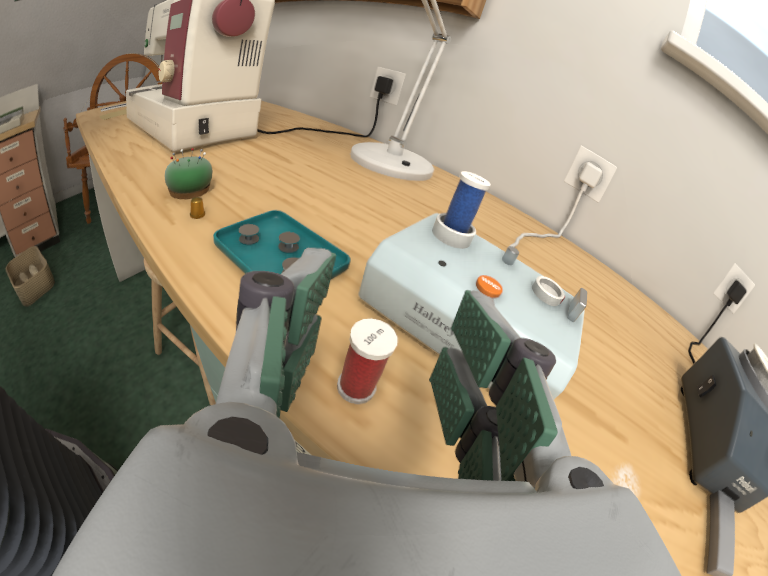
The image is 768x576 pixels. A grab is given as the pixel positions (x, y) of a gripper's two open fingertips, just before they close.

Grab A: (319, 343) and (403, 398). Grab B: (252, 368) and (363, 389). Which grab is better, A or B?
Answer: A

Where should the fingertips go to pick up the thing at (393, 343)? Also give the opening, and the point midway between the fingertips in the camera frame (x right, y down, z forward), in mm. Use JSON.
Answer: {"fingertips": [[326, 353], [400, 380]], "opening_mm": 49, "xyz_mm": [-13, 49, 192]}

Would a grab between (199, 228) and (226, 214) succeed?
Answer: No

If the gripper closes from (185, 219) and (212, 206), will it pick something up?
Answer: Yes

